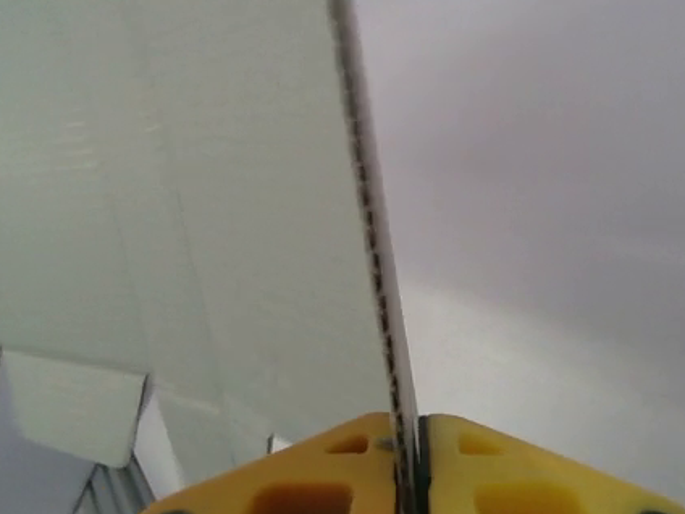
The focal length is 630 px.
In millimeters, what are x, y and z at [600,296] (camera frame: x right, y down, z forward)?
(137, 21, 324)

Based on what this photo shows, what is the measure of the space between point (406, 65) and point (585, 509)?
1.997 ft

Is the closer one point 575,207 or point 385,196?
point 575,207

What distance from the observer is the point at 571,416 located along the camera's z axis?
311mm

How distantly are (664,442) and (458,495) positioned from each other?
0.793 ft

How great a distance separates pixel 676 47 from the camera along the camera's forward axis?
13.68 inches

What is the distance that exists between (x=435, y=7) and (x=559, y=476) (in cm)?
63.2

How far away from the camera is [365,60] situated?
71.9 centimetres

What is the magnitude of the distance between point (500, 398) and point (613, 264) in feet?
0.321

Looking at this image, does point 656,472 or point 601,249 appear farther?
point 601,249

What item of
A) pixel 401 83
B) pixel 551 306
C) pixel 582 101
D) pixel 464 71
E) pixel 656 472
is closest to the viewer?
pixel 656 472

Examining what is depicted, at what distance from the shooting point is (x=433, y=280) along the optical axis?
44.7cm

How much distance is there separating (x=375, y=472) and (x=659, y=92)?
347 millimetres

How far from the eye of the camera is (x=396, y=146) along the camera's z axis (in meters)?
0.574

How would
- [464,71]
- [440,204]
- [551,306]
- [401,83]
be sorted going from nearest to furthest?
[551,306] < [440,204] < [464,71] < [401,83]

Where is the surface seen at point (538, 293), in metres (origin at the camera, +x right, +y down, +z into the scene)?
(0.115, 0.021, 0.361)

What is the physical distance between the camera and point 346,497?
0.074m

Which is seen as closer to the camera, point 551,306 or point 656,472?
point 656,472

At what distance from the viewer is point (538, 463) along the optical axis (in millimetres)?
75

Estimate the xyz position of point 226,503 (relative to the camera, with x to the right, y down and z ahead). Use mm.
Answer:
(-12, 26, 70)

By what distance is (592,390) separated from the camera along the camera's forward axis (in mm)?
307

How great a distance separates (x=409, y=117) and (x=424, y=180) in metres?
0.095

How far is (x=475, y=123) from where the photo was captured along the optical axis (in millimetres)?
485
